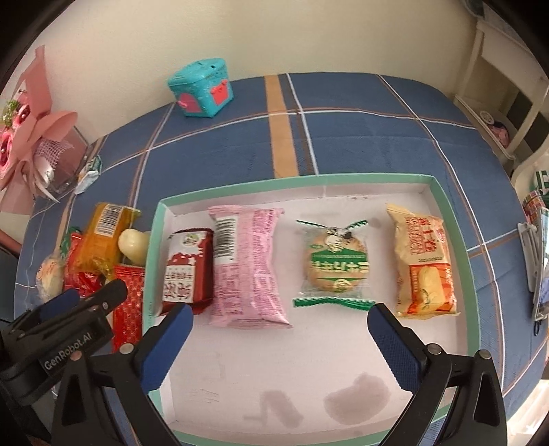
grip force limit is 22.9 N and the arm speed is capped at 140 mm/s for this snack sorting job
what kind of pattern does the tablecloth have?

stripes on dark blue

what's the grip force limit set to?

22.9 N

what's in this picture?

a gripper's dark fingers reach over a white tray with a green rim that holds a few wrapped snacks, on a table with a blue striped cloth.

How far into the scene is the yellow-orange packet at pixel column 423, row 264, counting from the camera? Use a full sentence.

In this image, the depth of the yellow-orange packet at pixel column 423, row 264 is roughly 14 cm.

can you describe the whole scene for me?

a white tray with a green rim sits on a dark blue striped cloth, with four wrapped snack packets inside it. more packets are bunched up to the left of the tray, and a small teal and pink box stands near the back edge of the table. black and blue gripper parts come in from the bottom, and there's a pale wall behind.

